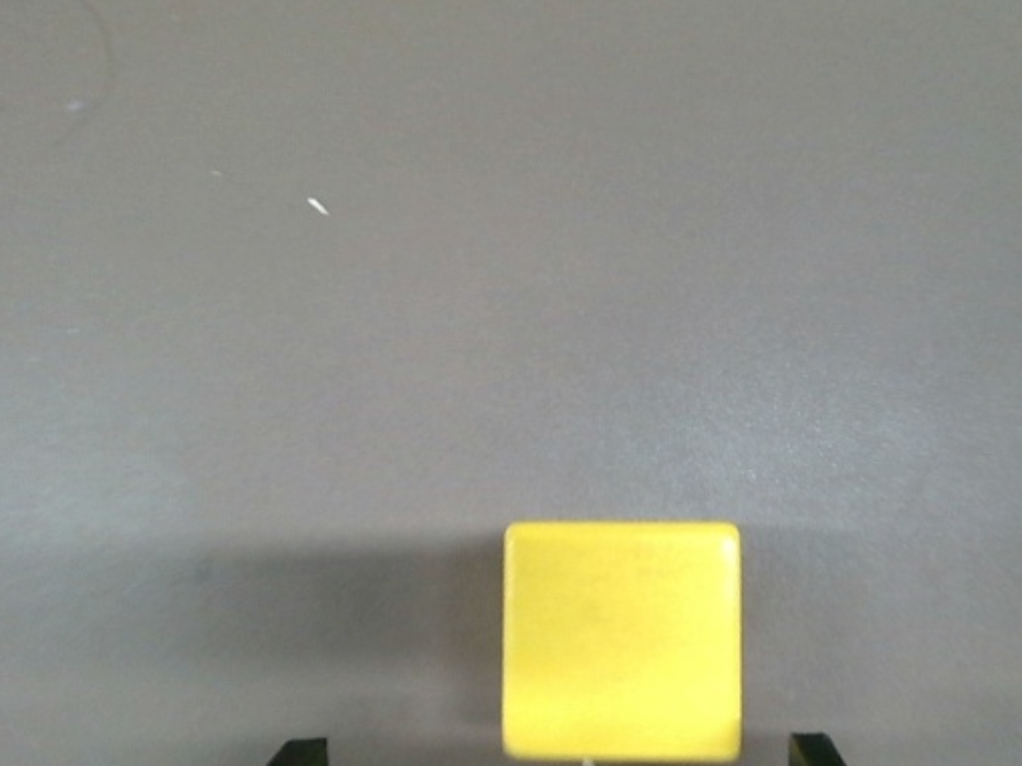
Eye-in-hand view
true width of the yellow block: 0.05 metres.
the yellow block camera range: 0.17 metres.
